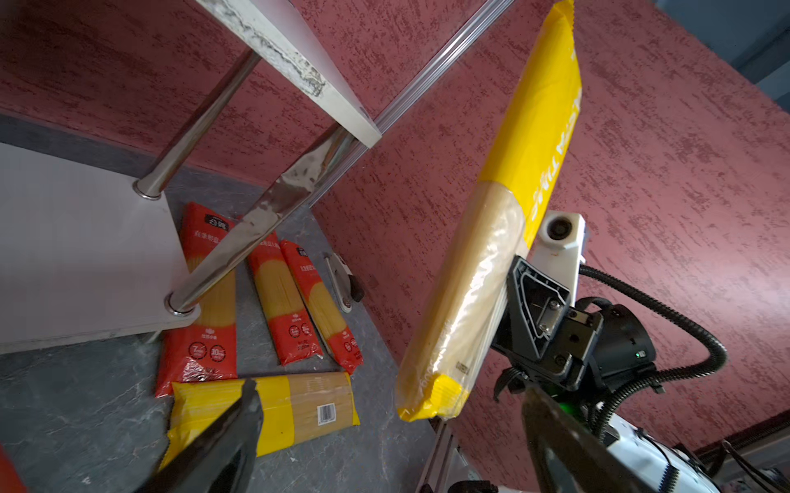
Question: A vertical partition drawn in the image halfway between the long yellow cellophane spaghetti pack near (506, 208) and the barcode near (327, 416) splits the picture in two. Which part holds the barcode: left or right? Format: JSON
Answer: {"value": "left"}

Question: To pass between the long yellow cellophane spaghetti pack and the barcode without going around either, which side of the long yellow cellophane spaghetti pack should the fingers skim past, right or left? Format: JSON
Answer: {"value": "left"}

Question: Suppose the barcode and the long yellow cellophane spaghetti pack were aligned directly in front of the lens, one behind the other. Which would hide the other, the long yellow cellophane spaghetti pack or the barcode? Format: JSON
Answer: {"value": "the long yellow cellophane spaghetti pack"}

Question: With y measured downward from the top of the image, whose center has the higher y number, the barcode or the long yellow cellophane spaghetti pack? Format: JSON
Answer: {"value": "the barcode"}

